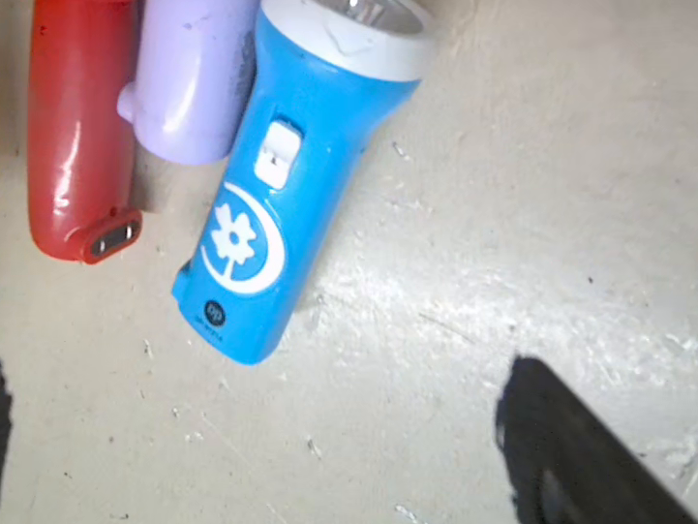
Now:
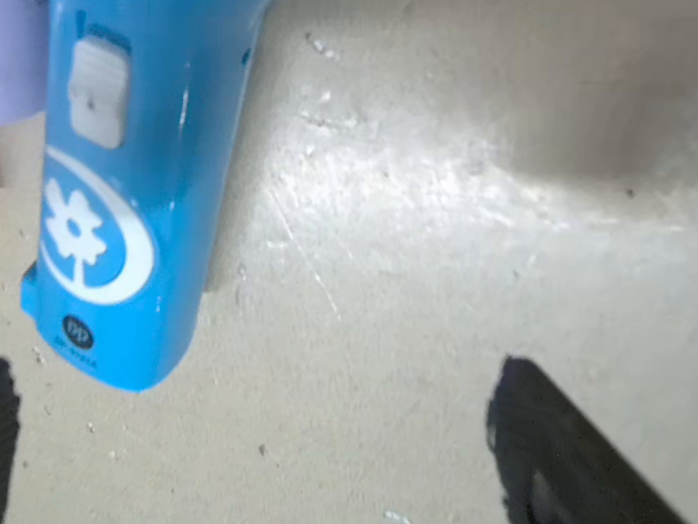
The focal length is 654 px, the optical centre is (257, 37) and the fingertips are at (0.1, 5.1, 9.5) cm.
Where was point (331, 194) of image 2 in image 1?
[393, 251]
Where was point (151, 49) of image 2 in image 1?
[313, 135]
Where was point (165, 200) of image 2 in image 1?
[299, 229]
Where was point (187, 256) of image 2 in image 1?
[300, 273]
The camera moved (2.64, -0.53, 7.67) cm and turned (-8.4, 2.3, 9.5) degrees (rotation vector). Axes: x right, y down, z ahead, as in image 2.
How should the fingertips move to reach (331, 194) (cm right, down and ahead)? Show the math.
In image 1: (393, 251)
Lens distortion: small, but non-square pixels can throw off triangulation
Depth by eye ~ 13.9 cm
Right of the camera ~ 1.6 cm
Down from the camera ~ 3.1 cm
Offset = (right, down, depth) - fingertips = (1.6, 3.1, 13.9) - (0.1, 5.1, 9.5) = (1.5, -2.0, 4.4) cm
Between the fingers? no
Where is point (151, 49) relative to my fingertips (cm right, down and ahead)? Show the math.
In image 1: (313, 135)
Lens distortion: small
Without the rotation = (313, 135) rotated by (8.4, -2.3, -9.5) degrees = (294, 30)
Disparity in x = 294 - 151 = 143 px
Pixels from centre = 294 - 257 = 37 px
Depth = (focal length * move right - pixels from centre * move ahead) / disparity = (654 * 2.64 - 37 * 7.67) / 143 = (1726.56 - 283.79) / 143 = 1442.77 / 143 = 10.1 cm
Right of the camera = (x - centre x) * depth / focal length = (151 - 257) * 10.1 / 654 = -1.6 cm
Down from the camera = (y - centre y) * depth / focal length = (49 - 37) * 10.1 / 654 = 0.2 cm
Offset = (right, down, depth) - fingertips = (-1.6, 0.2, 10.1) - (0.1, 5.1, 9.5) = (-1.7, -4.9, 0.6) cm
Between the fingers? no
